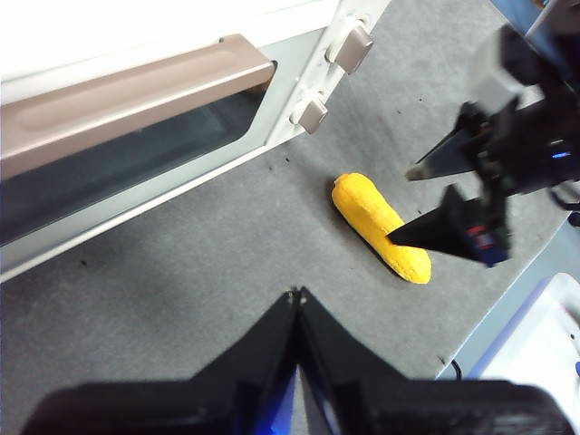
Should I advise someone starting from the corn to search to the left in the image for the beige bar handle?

yes

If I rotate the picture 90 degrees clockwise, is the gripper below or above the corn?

above

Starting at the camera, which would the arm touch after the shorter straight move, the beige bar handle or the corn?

the beige bar handle

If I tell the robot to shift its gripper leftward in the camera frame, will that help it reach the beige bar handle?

yes

